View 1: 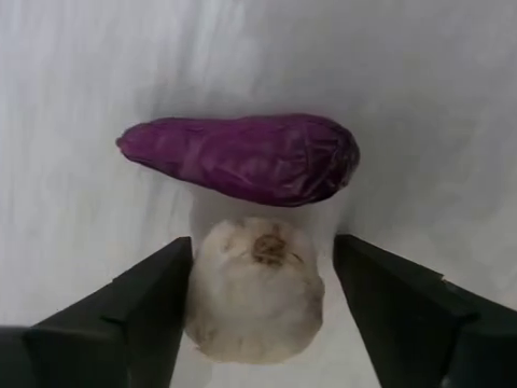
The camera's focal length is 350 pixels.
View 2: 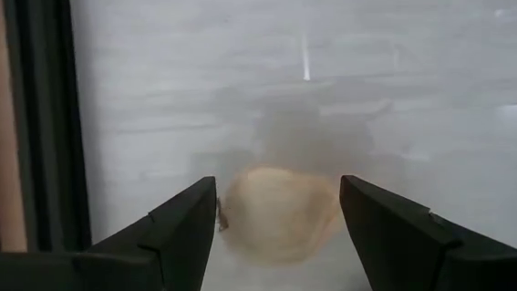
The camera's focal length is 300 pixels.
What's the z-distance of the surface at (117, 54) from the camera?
14.3 cm
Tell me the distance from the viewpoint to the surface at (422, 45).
13.0 cm
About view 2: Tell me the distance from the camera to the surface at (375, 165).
13.4 cm
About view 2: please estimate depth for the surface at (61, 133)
14.0 cm
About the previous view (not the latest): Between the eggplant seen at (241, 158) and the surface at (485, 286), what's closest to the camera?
The eggplant seen at (241, 158)
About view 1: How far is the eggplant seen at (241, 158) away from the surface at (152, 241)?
5.5 cm
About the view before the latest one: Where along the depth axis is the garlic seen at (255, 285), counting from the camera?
8.0 cm
